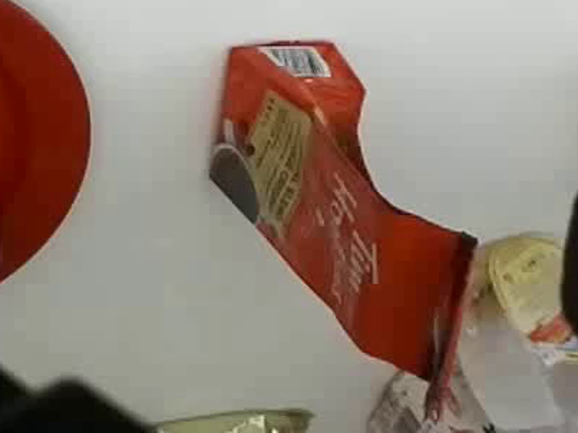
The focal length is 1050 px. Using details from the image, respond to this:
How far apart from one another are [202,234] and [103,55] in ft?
0.56

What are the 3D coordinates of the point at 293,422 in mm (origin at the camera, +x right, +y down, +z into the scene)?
(0, 169, 906)

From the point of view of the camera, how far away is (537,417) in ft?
2.78

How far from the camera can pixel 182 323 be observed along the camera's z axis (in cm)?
79.5

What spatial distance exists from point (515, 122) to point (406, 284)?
12.03 inches

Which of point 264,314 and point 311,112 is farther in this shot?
point 264,314

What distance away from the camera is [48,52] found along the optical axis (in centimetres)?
60.5

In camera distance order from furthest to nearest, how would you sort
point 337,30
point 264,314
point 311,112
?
point 264,314 → point 337,30 → point 311,112

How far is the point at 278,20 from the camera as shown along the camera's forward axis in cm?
66.0

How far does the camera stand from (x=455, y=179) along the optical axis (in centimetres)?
81.2

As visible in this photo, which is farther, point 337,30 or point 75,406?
point 337,30

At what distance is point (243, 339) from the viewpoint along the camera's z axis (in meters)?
0.83

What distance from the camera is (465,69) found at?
2.448 feet

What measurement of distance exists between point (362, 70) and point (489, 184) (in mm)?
166

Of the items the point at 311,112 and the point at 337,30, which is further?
the point at 337,30

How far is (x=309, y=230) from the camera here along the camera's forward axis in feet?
1.93

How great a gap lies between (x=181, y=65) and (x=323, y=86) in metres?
0.09

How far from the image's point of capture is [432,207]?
2.690 feet

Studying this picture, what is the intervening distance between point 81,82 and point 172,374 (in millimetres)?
286

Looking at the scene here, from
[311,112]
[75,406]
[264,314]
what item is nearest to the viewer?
[75,406]

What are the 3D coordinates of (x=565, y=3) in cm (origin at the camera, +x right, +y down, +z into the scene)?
(18.0, -14.4, 74.3)

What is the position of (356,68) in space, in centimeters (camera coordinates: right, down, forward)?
(4.3, -9.8, 70.9)

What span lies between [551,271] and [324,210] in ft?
1.12
